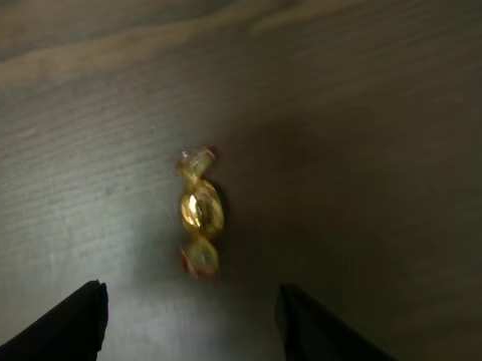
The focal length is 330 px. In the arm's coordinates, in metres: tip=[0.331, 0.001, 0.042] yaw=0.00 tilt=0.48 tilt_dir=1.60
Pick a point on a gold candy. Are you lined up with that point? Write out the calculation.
Gold candy: pixel (200, 211)
Going straight down, the gripper lands at: (199, 250)
Error right in the image: about 0.000 m
Error up in the image: about 0.018 m
Image right, in the arm's axes = (cos(yaw), sin(yaw)) = (cos(0.00), sin(0.00)) = (1.000, 0.000)
Image up, in the arm's axes = (-sin(yaw), cos(yaw)) = (0.000, 1.000)
Move = error right * image right + error up * image up = 0.000 * (1.000, 0.000) + 0.018 * (0.000, 1.000) = (0.000, 0.018) m
Goal = tip + move = (0.331, 0.001) + (0.000, 0.018) = (0.331, 0.019) m
Length of the move = sqrt(0.000^2 + 0.018^2) = 0.018 m
Lined up (within 0.02 m)? 0.018 < 0.02, so yes
